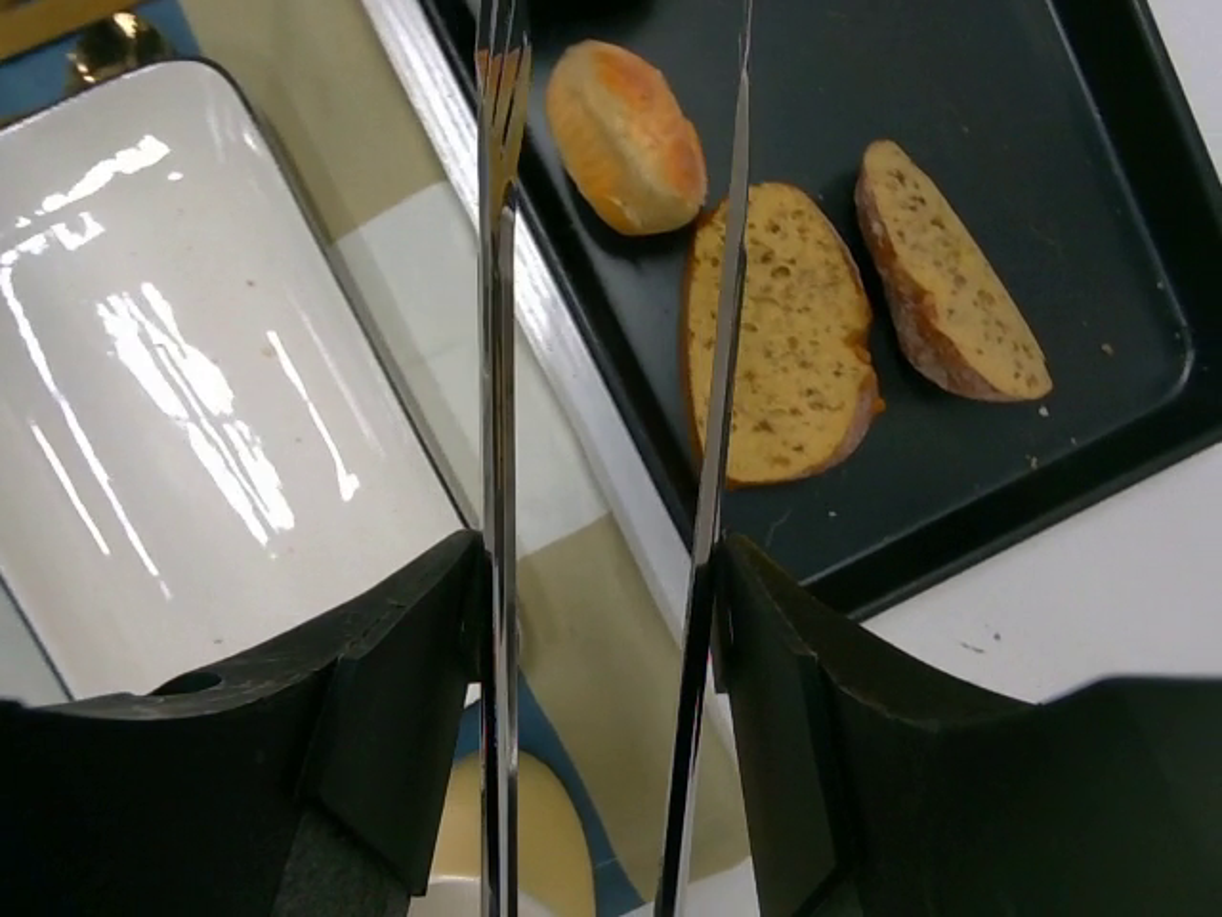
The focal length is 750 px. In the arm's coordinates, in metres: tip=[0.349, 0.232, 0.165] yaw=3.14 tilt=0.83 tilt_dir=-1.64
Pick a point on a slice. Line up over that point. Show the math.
Slice: pixel (965, 335)
Where the gripper would land: (591, 488)
Error right in the picture ≈ 0.126 m
Error up in the picture ≈ 0.054 m
Picture right, in the arm's axes = (cos(yaw), sin(yaw)) = (cos(3.14), sin(3.14)) = (-1.000, 0.002)
Picture up, in the arm's axes = (-sin(yaw), cos(yaw)) = (-0.002, -1.000)
Move = error right × picture right + error up × picture up = 0.126 × (-1.000, 0.002) + 0.054 × (-0.002, -1.000) = (-0.126, -0.054) m
New position = tip + move = (0.349, 0.232) + (-0.126, -0.054) = (0.223, 0.178) m
Distance to move = √((-0.126)² + (-0.054)²) = 0.137 m
Already lined up (within 0.02 m)? 0.137 ≥ 0.02, so no
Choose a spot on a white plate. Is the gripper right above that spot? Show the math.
White plate: pixel (214, 453)
Where the gripper would land: (591, 488)
Error right in the picture ≈ -0.140 m
Error up in the picture ≈ 0.013 m
Picture right, in the arm's axes = (cos(yaw), sin(yaw)) = (cos(3.14), sin(3.14)) = (-1.000, 0.002)
Picture up, in the arm's axes = (-sin(yaw), cos(yaw)) = (-0.002, -1.000)
Move = error right × picture right + error up × picture up = -0.140 × (-1.000, 0.002) + 0.013 × (-0.002, -1.000) = (0.140, -0.013) m
New position = tip + move = (0.349, 0.232) + (0.140, -0.013) = (0.489, 0.219) m
Distance to move = √(0.140² + (-0.013)²) = 0.141 m
Lined up (within 0.02 m)? 0.141 ≥ 0.02, so no
